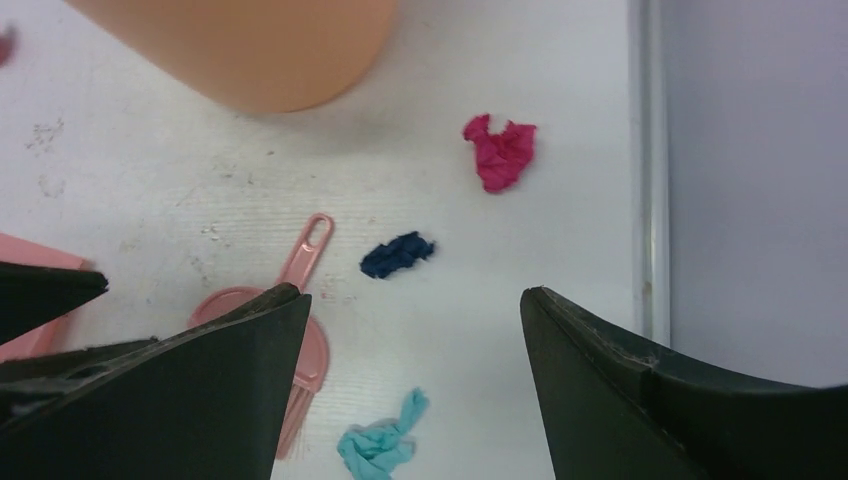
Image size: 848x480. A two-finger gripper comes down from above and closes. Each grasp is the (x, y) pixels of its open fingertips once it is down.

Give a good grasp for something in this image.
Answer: [[353, 283], [439, 227]]

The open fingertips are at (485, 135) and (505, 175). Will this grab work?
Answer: No

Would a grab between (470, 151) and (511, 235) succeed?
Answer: No

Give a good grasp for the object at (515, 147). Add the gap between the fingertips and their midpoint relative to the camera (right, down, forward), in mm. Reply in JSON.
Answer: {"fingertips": [[454, 126], [537, 173]], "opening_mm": 79, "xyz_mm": [62, -74, 359]}

